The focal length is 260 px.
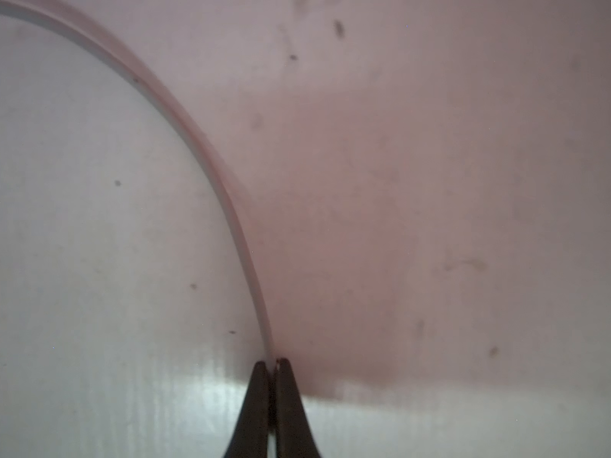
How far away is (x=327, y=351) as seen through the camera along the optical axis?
0.096 metres

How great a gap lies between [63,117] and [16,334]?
0.286 feet

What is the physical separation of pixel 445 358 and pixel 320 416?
49 mm

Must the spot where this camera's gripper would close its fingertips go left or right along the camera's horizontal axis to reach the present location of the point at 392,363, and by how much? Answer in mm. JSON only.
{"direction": "right", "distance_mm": 44}

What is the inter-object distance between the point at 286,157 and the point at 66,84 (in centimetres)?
8.4

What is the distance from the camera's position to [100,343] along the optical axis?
94 millimetres

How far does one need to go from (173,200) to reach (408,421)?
0.114 m

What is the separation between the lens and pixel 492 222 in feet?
0.300

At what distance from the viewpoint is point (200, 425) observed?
9.9 centimetres

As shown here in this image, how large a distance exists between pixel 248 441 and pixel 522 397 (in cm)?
9.6

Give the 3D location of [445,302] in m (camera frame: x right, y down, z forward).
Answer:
(0.047, 0.023, 0.094)

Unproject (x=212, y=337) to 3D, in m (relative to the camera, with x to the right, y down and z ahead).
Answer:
(-0.036, 0.039, 0.095)

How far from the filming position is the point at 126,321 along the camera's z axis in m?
0.094

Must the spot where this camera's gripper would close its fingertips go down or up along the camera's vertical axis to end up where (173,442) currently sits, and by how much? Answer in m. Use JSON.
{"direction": "down", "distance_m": 0.033}

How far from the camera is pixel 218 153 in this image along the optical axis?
0.087 metres

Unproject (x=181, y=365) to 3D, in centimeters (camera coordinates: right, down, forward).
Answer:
(-4.9, 5.0, 9.6)

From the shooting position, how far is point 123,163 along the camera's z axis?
8.6cm

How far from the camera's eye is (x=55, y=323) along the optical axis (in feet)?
0.306

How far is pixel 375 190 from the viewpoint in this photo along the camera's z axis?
8.9 cm

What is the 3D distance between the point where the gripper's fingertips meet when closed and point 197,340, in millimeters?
30

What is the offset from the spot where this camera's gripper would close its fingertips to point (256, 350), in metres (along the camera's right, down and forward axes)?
(-0.005, -0.007, 0.002)
